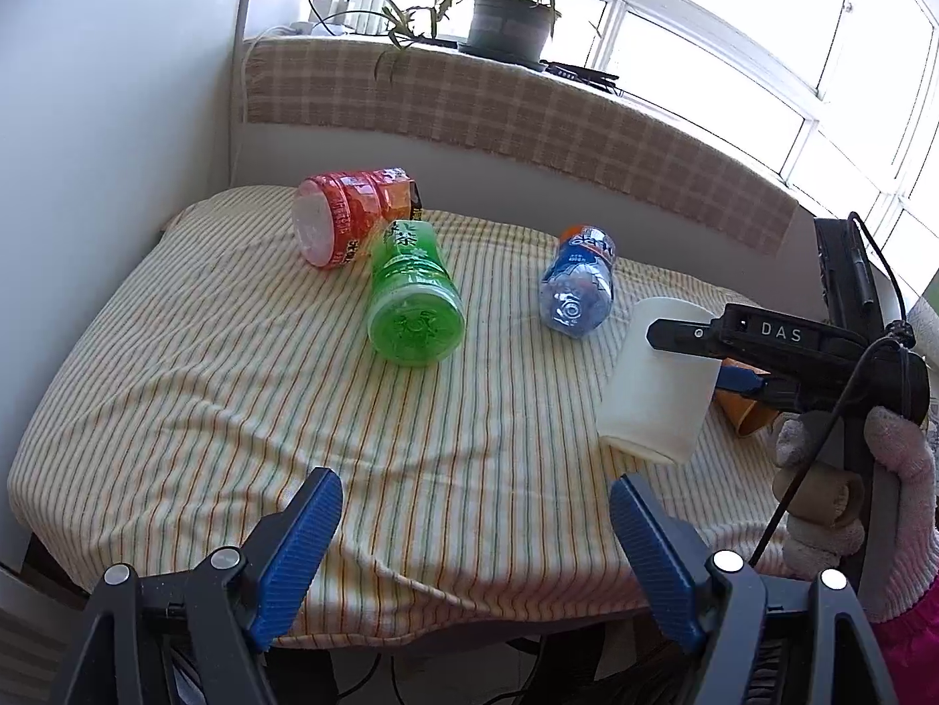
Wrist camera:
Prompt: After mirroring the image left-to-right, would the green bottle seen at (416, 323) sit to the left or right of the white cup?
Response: right

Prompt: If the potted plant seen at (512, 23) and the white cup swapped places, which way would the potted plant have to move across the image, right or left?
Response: right

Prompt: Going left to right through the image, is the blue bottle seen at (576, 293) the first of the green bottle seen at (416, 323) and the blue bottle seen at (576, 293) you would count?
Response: no

